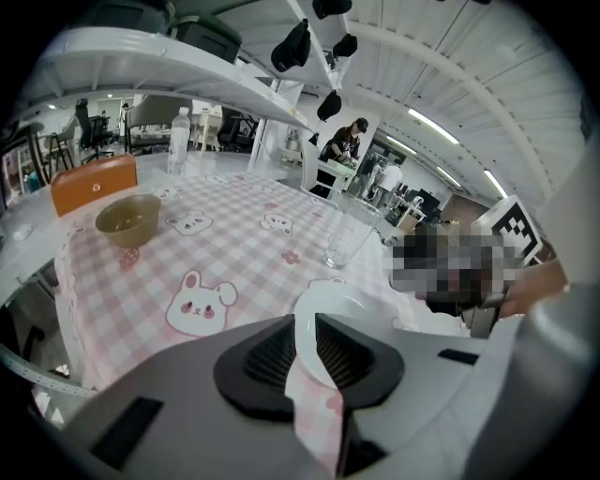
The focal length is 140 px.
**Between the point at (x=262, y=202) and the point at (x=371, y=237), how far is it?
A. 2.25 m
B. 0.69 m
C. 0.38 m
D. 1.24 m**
C

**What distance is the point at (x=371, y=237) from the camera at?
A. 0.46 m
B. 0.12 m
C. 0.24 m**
A

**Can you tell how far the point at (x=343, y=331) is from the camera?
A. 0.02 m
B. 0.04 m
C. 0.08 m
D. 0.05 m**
C

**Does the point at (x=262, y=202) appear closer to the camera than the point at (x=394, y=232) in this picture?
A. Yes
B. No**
A

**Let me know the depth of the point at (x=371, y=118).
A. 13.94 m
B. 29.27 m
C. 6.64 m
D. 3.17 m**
D

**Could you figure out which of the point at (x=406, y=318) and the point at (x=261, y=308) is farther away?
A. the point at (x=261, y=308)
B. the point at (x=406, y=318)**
B

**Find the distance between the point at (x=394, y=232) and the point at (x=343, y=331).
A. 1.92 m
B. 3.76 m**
B

